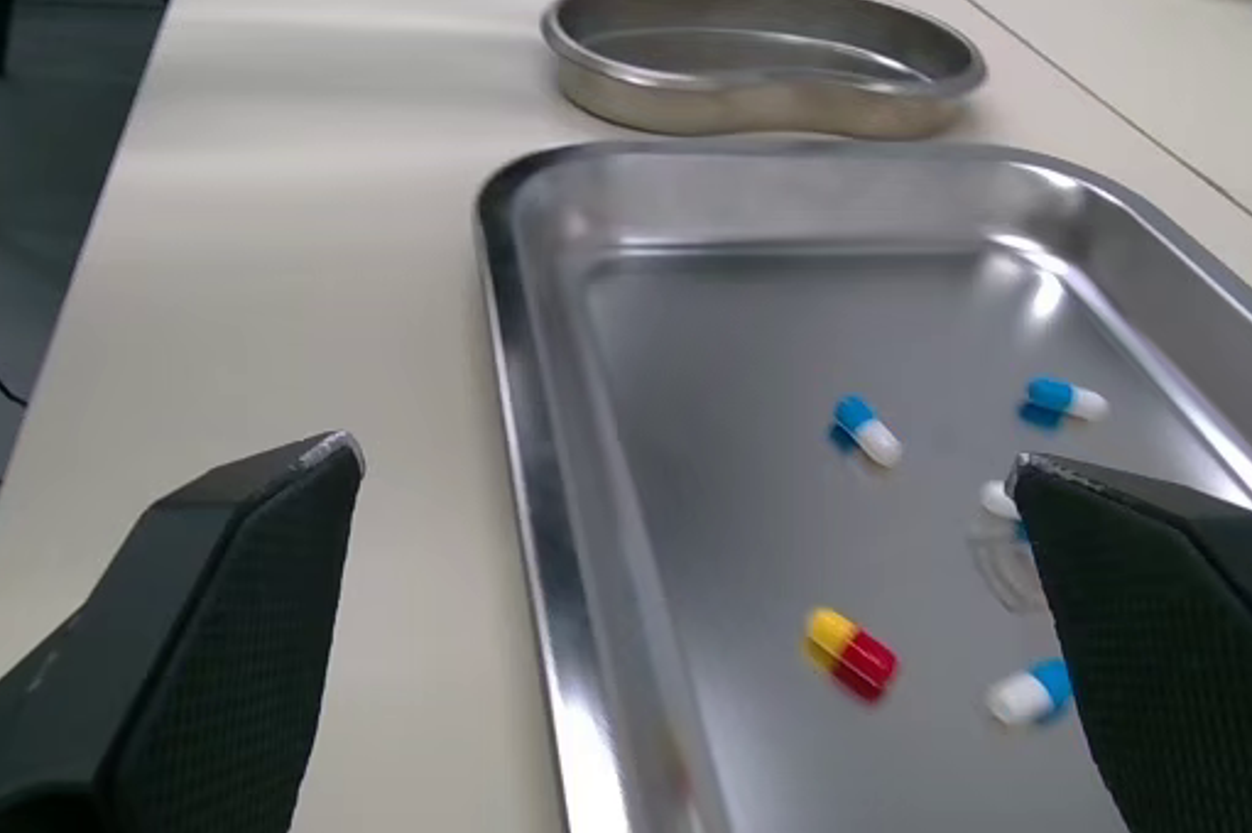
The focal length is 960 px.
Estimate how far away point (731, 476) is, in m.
0.220
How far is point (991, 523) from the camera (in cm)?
21.9
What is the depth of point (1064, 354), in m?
0.272
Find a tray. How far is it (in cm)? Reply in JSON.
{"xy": [777, 831], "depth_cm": 15.8}
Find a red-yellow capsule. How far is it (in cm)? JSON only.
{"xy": [844, 648], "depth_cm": 18.4}
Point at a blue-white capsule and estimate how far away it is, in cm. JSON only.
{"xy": [1054, 395], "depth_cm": 24.8}
